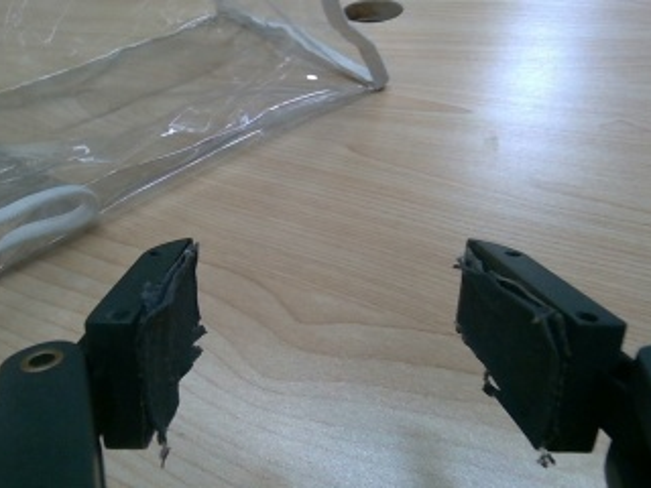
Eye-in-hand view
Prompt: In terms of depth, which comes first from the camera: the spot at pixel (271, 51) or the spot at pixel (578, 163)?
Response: the spot at pixel (578, 163)

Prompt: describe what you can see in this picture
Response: two black gripper fingers with worn, frayed pads are open over a light wood-grain table, with a clear plastic bag with whitish trim at the upper left and a round hole in the tabletop near the top.

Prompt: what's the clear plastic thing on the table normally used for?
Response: it looks like a clear bag, which is normally used for holding or carrying things.

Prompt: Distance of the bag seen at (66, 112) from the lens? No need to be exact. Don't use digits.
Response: twenty-nine centimetres

